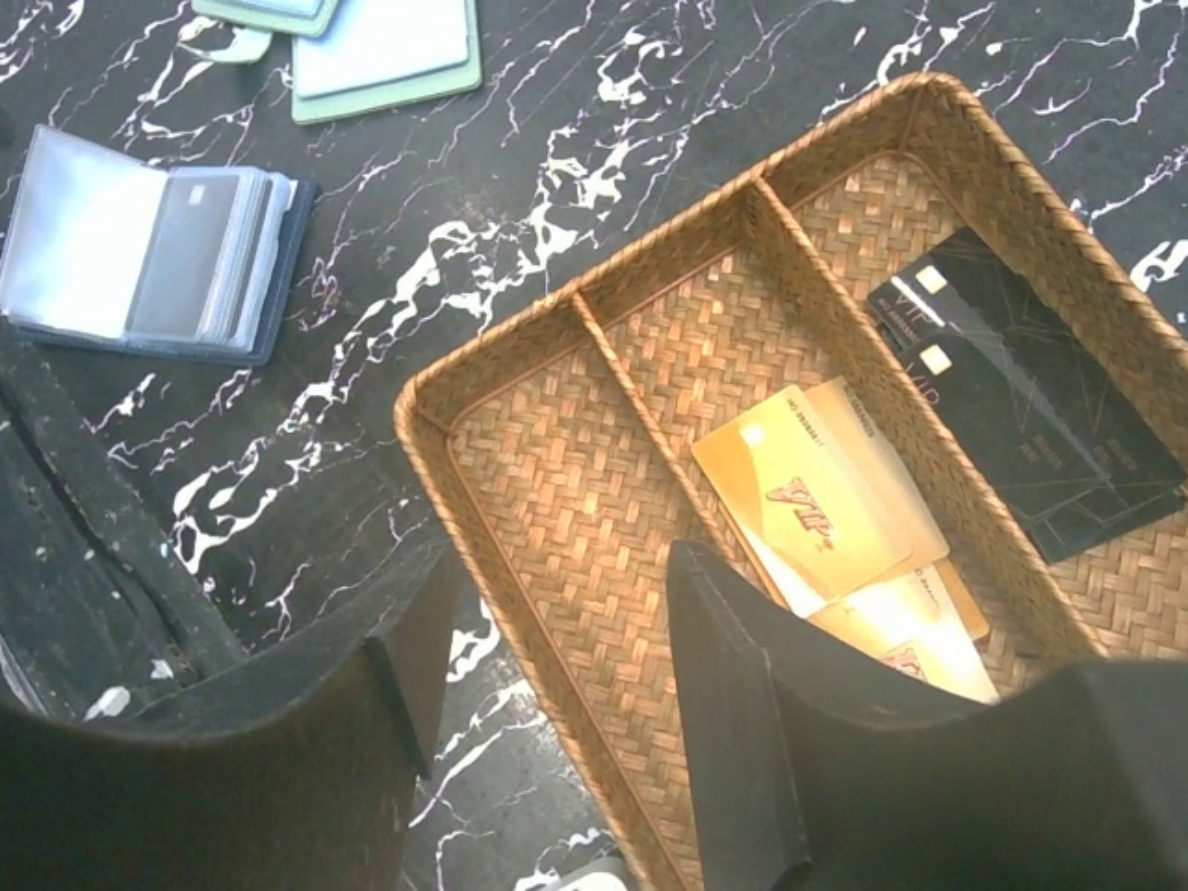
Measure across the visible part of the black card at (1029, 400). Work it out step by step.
True span ~ 13.5 cm
Edge pixels: (923, 257), (1126, 531)
Span in pixels = sqrt((1126 - 923)**2 + (531 - 257)**2) = 341 px
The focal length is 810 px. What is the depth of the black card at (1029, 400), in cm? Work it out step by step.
Distance = focal length * true span / span in pixels = 810 * 13.5 / 341 = 32.1 cm
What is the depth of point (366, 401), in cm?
39.1
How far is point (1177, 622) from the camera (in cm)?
30.3
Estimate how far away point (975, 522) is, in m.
0.29
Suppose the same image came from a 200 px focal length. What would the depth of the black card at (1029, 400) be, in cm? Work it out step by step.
Distance = focal length * true span / span in pixels = 200 * 13.5 / 341 = 7.9 cm
